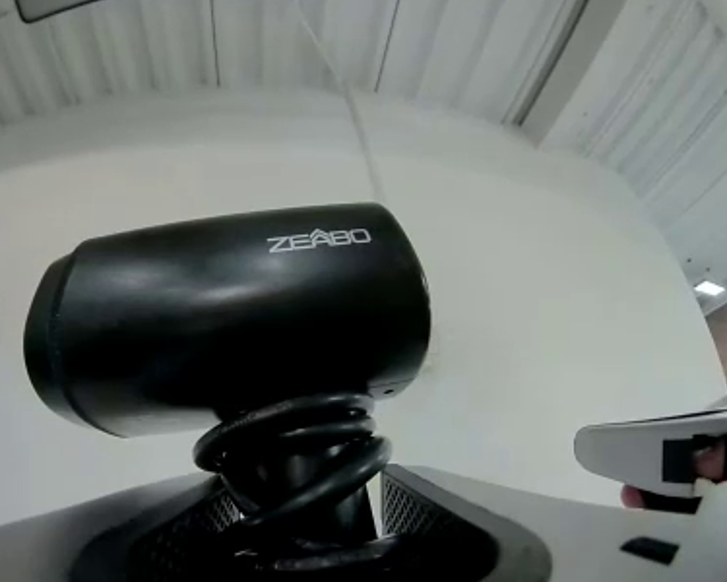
[INFO] measured depth of the spot at (x=266, y=198): 717 mm.
[INFO] measured depth of the spot at (x=384, y=78): 1178 mm.
[INFO] measured depth of the spot at (x=545, y=414): 604 mm.
[INFO] measured depth of the spot at (x=334, y=303): 90 mm.
[INFO] measured depth of the spot at (x=190, y=272): 81 mm.
[INFO] measured depth of the spot at (x=115, y=175): 657 mm.
